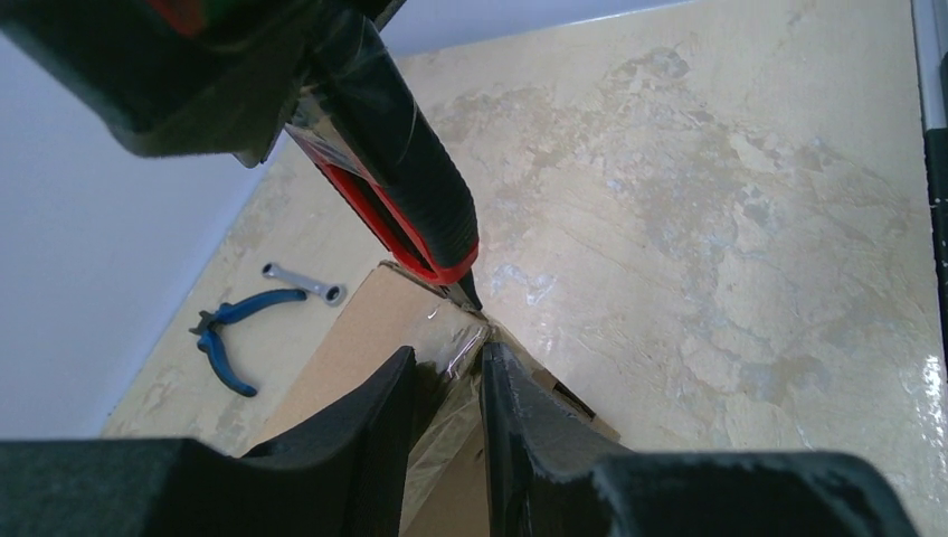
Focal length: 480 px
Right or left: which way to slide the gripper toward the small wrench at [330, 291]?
I'm going with left.
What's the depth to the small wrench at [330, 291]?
Somewhere near 18.9 inches.
